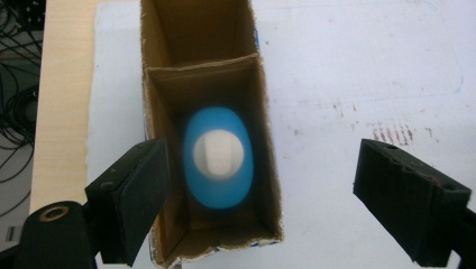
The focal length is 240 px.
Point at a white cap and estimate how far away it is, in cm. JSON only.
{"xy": [219, 151], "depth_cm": 17.0}
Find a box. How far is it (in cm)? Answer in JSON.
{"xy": [212, 76], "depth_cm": 22.5}
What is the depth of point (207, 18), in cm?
29.0
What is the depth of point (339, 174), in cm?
35.6
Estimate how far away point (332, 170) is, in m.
0.357
